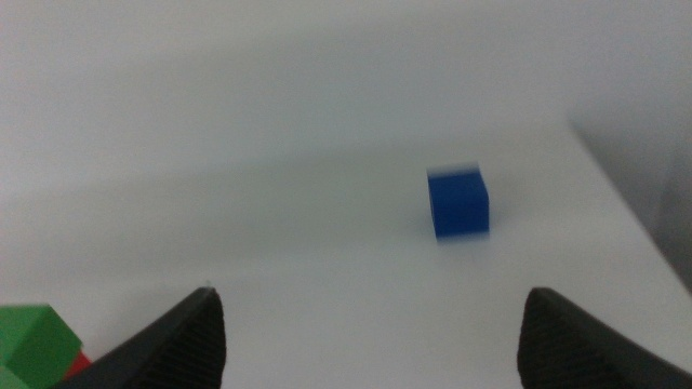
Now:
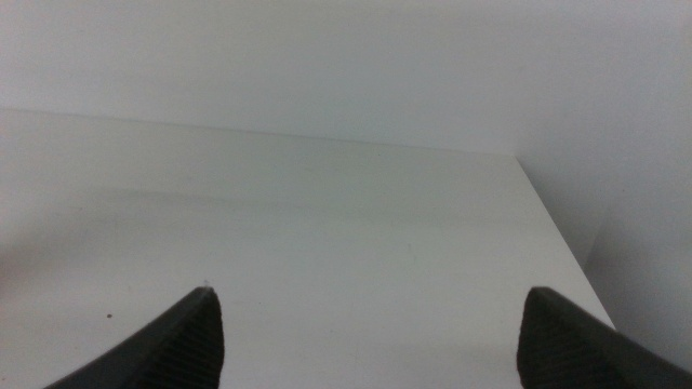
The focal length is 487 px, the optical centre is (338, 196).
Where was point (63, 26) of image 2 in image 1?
[93, 99]
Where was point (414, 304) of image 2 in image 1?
[491, 321]
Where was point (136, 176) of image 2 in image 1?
[200, 231]
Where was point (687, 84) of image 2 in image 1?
out of view
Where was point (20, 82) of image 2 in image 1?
[72, 158]
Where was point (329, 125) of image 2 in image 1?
[365, 125]
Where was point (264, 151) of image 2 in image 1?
[309, 170]
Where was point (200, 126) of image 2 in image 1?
[243, 156]
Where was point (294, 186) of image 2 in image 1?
[347, 205]
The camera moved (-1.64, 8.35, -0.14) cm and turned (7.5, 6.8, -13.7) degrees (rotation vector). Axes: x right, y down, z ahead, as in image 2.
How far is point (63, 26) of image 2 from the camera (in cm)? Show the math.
Match in image 1: (93, 99)
Lens distortion: small
Corrected for the turn = (93, 99) rotated by (-7.5, -6.8, 13.7) degrees = (48, 95)
Disparity in y = 95 - 26 = 69 px
Pixels from centre = 95 - 196 = -101 px
Depth = (focal length × move down - pixels from centre × move ahead) / disparity = (487 × 8.35 - (-101) × (-0.14)) / 69 = (4066.45 - 14.14) / 69 = 4052.31 / 69 = 58.7 cm
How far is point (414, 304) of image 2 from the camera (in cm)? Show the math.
Match in image 1: (491, 321)
Lens distortion: small
Corrected for the turn = (491, 321) rotated by (-7.5, -6.8, 13.7) degrees = (394, 414)
Disparity in y = 414 - 304 = 110 px
Pixels from centre = 414 - 196 = 218 px
Depth = (focal length × move down - pixels from centre × move ahead) / disparity = (487 × 8.35 - 218 × (-0.14)) / 110 = (4066.45 - (-30.52)) / 110 = 4096.97 / 110 = 37.2 cm
